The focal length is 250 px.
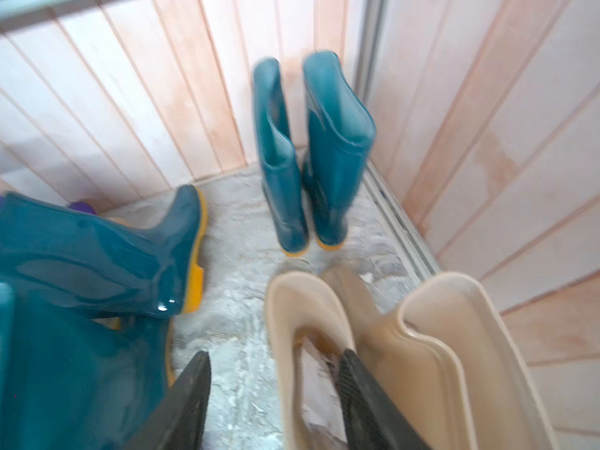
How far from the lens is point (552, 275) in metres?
0.33

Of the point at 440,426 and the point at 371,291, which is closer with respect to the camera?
the point at 440,426

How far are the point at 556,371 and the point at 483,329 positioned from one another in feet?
1.03

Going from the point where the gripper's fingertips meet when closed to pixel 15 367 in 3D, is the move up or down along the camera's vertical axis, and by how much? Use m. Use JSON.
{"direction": "down", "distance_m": 0.049}

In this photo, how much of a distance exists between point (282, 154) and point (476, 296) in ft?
0.61

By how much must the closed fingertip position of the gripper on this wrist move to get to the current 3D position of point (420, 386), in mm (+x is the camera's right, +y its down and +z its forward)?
(87, 50, 80)

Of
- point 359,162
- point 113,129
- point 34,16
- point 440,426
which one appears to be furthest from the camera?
point 113,129

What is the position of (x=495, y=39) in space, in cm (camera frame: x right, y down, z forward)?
(21.6, -19.3, 30.2)

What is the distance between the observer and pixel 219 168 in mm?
602

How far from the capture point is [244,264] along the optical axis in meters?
0.48

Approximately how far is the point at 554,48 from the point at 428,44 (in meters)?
0.17

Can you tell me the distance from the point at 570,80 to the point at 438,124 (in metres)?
0.17

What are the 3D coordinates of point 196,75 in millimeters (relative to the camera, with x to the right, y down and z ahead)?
(-192, -256, 441)

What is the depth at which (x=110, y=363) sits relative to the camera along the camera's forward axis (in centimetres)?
27.2

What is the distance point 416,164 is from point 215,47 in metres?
0.41

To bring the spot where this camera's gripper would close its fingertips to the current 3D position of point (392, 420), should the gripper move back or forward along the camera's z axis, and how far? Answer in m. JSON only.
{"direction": "back", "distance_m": 0.029}

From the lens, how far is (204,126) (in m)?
0.51

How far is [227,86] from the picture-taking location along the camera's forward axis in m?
0.47

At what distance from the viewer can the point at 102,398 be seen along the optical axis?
0.24m

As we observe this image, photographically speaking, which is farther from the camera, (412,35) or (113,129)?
(113,129)

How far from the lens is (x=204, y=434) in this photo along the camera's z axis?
0.06m

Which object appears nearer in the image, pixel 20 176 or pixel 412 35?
pixel 412 35

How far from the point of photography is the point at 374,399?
0.237ft

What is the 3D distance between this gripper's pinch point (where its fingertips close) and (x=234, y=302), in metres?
0.38

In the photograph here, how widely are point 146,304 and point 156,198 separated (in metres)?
0.29

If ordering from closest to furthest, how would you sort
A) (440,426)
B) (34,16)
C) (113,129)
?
(440,426)
(34,16)
(113,129)

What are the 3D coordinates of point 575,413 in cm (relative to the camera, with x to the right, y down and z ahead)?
(34.1, 22.0, 35.4)
